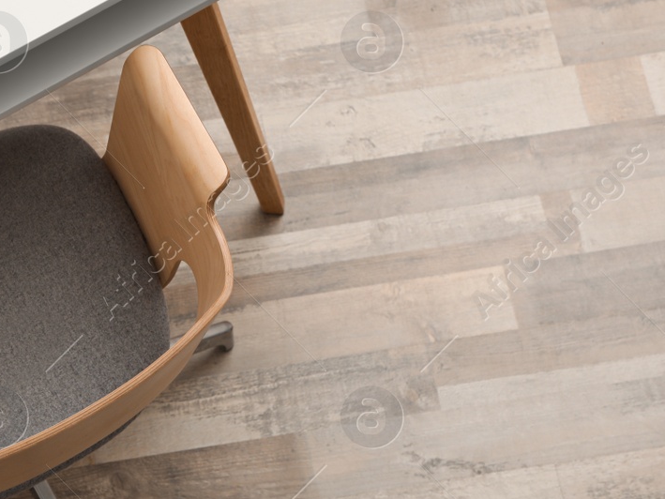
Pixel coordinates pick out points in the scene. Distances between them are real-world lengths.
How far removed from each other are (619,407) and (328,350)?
1.71 ft

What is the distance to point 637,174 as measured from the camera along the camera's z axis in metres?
2.29

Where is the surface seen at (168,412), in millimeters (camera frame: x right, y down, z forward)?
(-291, 289, 2057)

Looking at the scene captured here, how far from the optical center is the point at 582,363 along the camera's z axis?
2.17 m

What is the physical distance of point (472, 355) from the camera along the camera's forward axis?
2.16 metres

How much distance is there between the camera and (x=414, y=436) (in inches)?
82.6

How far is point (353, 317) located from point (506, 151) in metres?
0.44

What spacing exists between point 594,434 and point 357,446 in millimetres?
418

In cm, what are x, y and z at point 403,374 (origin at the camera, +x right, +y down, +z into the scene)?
(12, 22, 213)

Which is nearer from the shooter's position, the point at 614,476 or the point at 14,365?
the point at 14,365

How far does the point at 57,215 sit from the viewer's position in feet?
5.32

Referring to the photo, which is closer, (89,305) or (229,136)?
(89,305)

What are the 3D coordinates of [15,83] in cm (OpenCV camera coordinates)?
(-42, -22, 149)

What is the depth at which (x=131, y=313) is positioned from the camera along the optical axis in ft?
5.24

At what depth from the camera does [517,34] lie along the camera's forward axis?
2.33 metres

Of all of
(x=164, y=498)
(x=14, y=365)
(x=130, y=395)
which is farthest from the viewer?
(x=164, y=498)

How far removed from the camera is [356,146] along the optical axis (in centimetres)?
224

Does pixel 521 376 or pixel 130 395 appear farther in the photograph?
pixel 521 376

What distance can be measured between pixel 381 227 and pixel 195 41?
0.56 metres

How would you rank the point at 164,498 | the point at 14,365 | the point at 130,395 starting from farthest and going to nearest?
the point at 164,498
the point at 14,365
the point at 130,395

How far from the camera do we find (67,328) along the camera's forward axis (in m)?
1.58

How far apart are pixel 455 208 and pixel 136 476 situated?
30.2 inches

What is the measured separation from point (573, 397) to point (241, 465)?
0.61 meters
